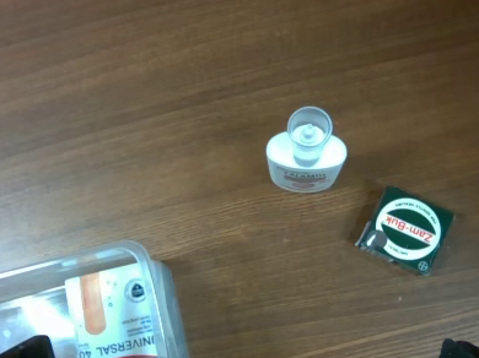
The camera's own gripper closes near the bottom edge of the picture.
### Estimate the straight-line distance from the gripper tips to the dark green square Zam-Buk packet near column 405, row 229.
Close to 296 mm.

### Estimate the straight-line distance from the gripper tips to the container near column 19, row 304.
Close to 397 mm.

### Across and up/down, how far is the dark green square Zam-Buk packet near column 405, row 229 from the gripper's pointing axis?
It's 132 mm to the right and 93 mm down in the gripper's frame.

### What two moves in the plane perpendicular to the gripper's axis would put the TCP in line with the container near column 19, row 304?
To line the gripper up with the container near column 19, row 304 in its own frame, it should move 244 mm to the left and 184 mm down.

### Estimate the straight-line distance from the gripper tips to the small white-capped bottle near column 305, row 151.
Close to 211 mm.

